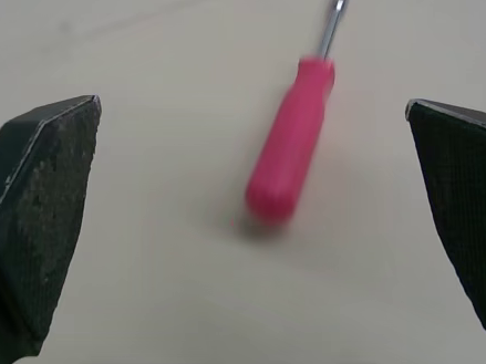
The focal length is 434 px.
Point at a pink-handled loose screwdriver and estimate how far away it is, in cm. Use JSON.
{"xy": [294, 135], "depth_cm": 17.9}
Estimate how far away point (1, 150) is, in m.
0.06
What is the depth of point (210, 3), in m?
0.27
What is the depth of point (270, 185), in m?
0.17
